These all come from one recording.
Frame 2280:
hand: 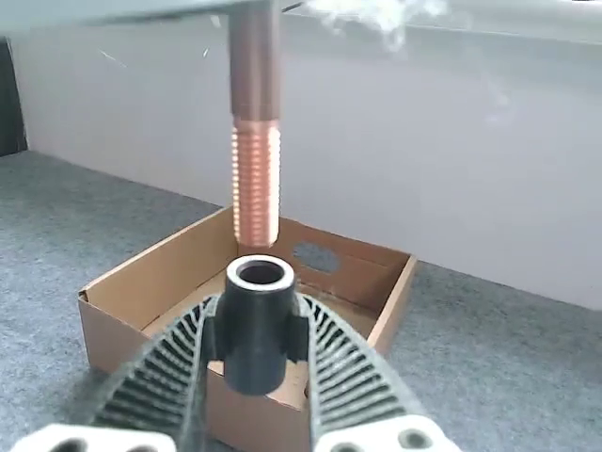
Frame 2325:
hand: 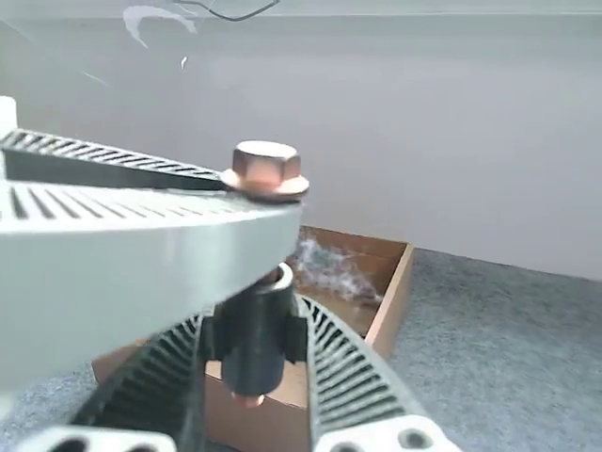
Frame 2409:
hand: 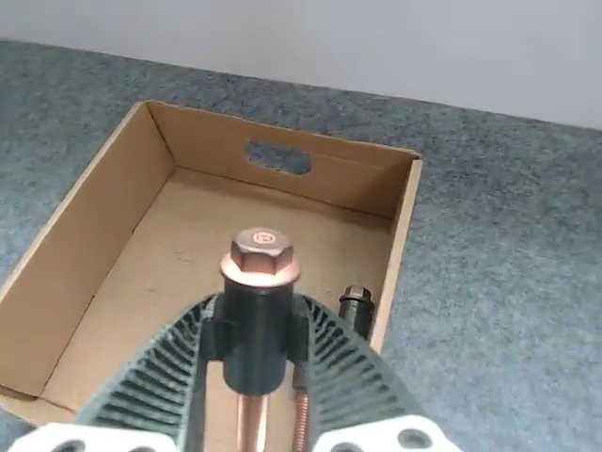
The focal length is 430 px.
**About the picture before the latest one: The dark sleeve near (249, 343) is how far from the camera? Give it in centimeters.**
about 11.1 cm

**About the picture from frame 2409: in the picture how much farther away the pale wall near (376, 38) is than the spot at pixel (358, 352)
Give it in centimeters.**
about 22.3 cm

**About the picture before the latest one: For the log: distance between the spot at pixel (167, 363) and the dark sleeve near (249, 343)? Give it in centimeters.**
about 2.4 cm

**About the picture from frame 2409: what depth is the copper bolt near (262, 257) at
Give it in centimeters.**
about 10.7 cm

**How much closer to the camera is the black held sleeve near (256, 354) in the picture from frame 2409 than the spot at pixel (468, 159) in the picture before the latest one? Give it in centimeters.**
30.4 cm

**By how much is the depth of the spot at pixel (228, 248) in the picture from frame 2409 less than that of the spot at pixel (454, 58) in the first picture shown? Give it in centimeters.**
8.3 cm

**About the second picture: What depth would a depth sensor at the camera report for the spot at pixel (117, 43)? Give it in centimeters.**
about 51.3 cm

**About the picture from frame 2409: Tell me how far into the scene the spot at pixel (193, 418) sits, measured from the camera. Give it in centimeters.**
about 8.4 cm

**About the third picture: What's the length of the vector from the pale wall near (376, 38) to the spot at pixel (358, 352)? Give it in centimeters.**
about 28.0 cm

